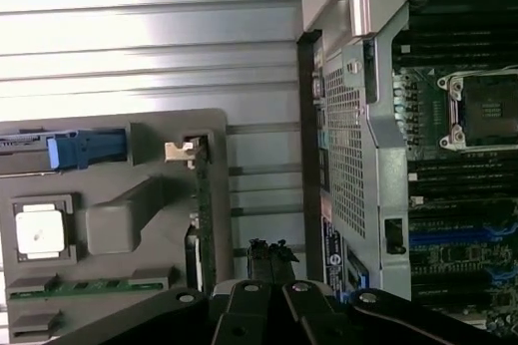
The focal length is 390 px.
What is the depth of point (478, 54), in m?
0.363
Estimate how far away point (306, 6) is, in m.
0.307
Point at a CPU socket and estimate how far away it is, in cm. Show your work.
Location: (492, 103)
Edge pixels: (488, 71), (490, 149)
Size in pixels = √((490 - 488)² + (149 - 71)²) = 78 px
True size ≈ 7.4 cm
Distance = focal length × true size / size in pixels = 390 × 7.4 / 78 = 37.0 cm
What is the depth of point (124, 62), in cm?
37.5
